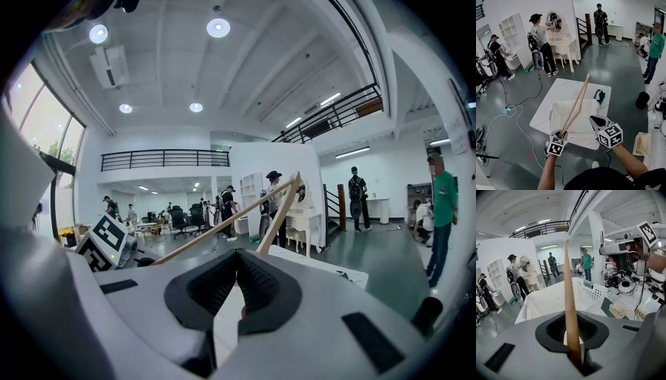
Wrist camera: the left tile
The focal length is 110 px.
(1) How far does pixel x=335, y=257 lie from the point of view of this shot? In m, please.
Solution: 1.414m
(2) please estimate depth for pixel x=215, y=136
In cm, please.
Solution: 537.1cm
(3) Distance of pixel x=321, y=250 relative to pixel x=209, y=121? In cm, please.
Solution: 608.4cm
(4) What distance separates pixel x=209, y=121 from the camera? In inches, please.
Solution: 184.6in
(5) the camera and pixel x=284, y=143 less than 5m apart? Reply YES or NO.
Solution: YES
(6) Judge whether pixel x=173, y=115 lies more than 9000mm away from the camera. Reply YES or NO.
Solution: NO
